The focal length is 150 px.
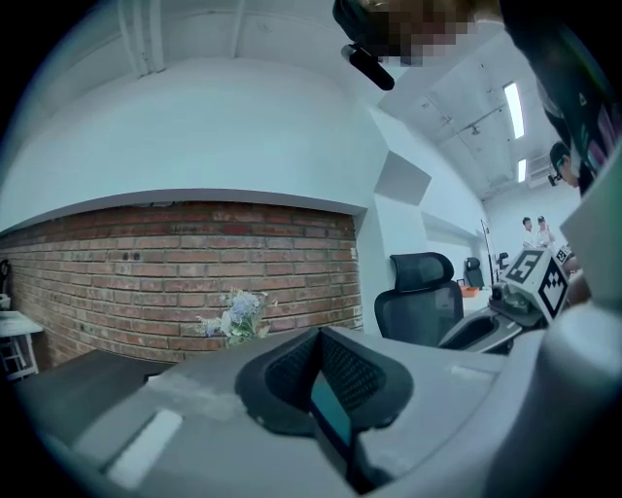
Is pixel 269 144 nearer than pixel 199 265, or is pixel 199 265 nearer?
pixel 199 265

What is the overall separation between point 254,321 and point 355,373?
1.204 feet

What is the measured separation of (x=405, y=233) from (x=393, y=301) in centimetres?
37.6

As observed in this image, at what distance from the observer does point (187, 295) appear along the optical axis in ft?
1.465

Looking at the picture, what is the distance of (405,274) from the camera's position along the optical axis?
0.496 metres

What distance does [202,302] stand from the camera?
465mm

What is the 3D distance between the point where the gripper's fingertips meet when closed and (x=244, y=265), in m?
0.529

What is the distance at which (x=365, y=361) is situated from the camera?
62 mm

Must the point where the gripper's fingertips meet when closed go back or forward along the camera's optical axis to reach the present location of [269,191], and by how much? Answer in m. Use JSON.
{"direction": "forward", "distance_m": 0.398}

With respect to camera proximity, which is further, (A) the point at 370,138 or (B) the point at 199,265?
(A) the point at 370,138

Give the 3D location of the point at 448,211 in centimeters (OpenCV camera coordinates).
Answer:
(133.7, -42.2, 112.9)

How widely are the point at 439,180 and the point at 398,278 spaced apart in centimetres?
160.6

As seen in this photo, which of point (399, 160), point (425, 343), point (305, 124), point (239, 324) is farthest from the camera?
point (305, 124)

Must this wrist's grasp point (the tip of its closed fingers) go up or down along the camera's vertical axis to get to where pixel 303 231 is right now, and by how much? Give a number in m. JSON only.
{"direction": "up", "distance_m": 0.160}

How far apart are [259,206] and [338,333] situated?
64.0 centimetres

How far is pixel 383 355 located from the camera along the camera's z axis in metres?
0.063

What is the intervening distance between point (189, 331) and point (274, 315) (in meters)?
0.352

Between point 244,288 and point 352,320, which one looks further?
point 352,320

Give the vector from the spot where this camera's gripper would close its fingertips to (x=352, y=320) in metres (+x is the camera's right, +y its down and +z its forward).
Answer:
(0.184, 0.285, 0.582)

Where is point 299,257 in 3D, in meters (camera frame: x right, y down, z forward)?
(-0.065, 0.016, 0.649)

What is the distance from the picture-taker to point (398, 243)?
642 millimetres

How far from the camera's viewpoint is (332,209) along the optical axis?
68.1 cm

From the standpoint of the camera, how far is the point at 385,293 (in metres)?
0.503

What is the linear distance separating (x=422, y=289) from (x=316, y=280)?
46.2 cm

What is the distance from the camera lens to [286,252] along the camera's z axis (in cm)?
62.9

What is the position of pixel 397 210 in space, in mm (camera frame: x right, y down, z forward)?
(436, -226, 689)

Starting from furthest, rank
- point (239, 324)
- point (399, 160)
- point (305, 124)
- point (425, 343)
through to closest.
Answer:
point (305, 124) → point (399, 160) → point (425, 343) → point (239, 324)
